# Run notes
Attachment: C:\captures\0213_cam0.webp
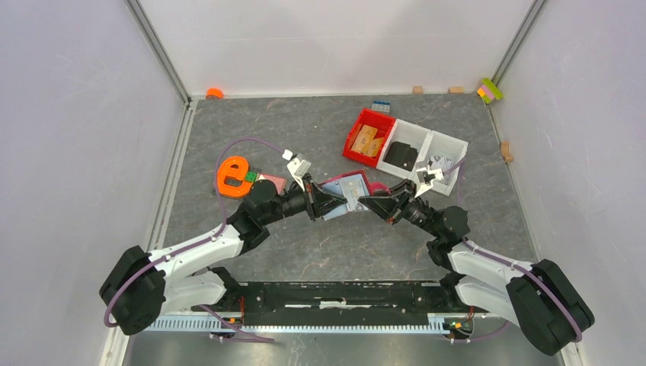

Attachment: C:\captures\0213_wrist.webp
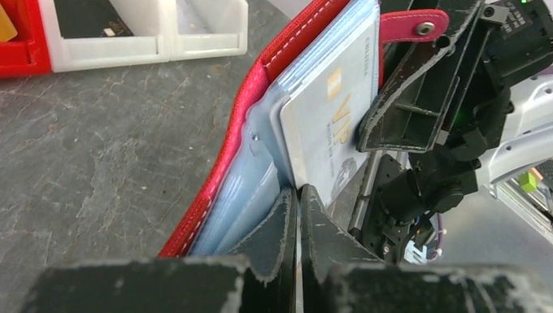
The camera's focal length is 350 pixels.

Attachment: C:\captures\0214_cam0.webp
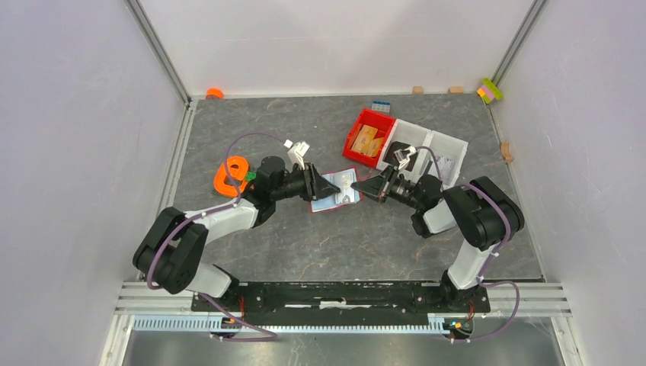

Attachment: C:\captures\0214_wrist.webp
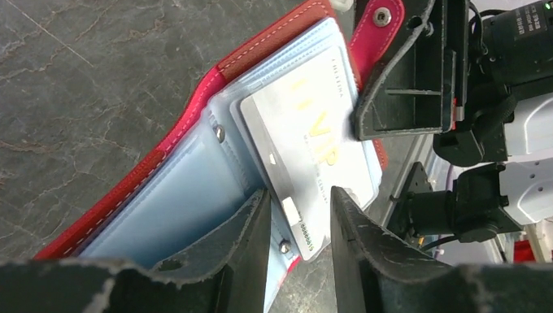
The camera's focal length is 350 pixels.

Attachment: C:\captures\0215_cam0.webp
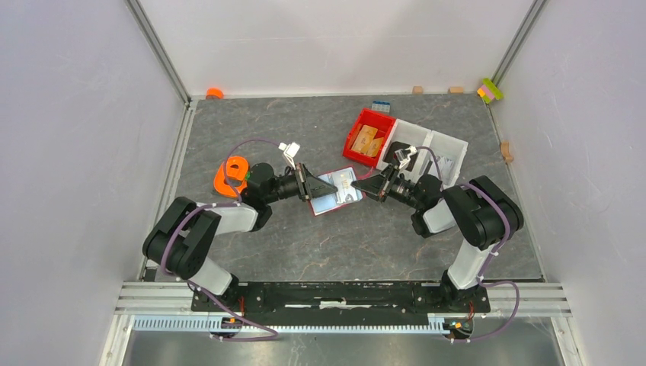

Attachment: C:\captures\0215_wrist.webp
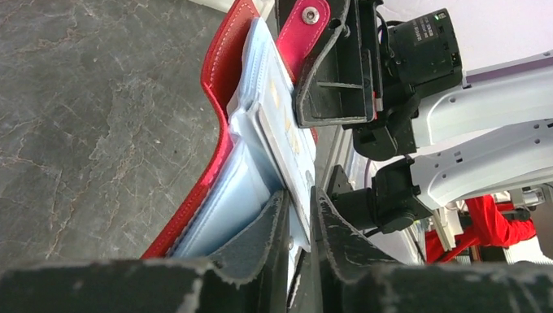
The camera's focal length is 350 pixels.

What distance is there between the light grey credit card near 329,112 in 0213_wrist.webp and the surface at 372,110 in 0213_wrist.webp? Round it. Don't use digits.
four centimetres
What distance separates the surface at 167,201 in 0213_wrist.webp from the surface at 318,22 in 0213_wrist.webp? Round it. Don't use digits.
twenty-eight centimetres
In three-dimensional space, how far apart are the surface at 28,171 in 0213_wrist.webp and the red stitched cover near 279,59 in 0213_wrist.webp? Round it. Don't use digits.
twenty-nine centimetres
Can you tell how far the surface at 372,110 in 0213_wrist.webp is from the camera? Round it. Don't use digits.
sixteen centimetres
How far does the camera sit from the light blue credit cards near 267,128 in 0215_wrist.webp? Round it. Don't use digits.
thirteen centimetres
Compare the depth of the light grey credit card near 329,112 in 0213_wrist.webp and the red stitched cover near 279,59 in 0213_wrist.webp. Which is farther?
the light grey credit card
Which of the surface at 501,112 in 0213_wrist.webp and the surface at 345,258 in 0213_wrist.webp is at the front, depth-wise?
the surface at 345,258 in 0213_wrist.webp
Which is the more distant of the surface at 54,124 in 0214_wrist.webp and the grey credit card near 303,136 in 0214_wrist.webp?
the surface at 54,124 in 0214_wrist.webp
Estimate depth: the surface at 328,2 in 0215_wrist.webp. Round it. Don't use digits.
twenty-two centimetres
